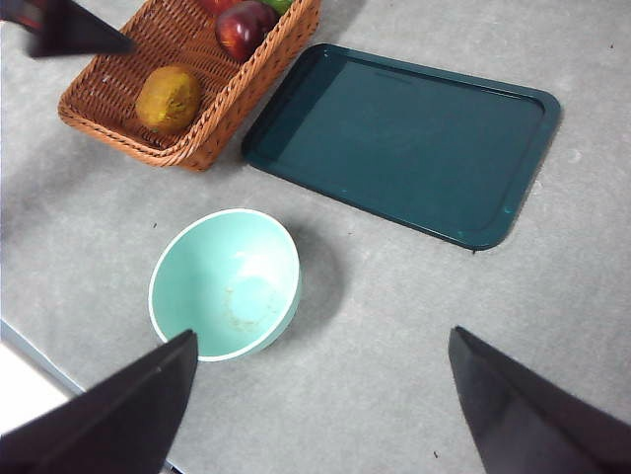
Q1. If the hand keeps moving straight where it points, how far until the fingertips are level with the dark teal tray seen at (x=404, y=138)?
A1. Looking down the gripper's axis, the fingertips are behind the dark teal tray by 12.4 in.

Q2. State the lateral offset of the dark teal tray with respect to the gripper tips.
A2. Relative to the jaws, the side-to-side position of the dark teal tray is 3.0 in right.

